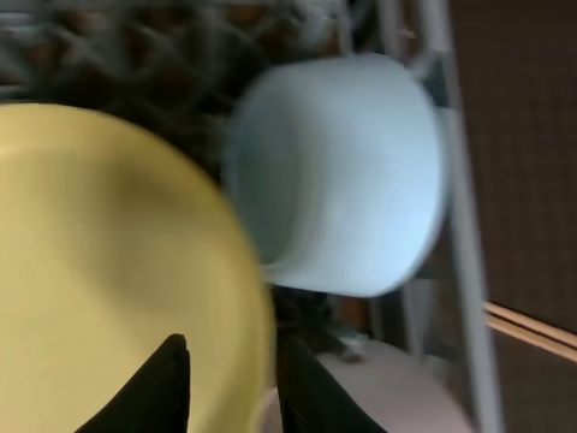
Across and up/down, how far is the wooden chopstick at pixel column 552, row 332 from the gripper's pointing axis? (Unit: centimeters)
It's 22.8cm right and 12.3cm down in the gripper's frame.

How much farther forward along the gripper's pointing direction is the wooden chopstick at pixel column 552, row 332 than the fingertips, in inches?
5.6in more.

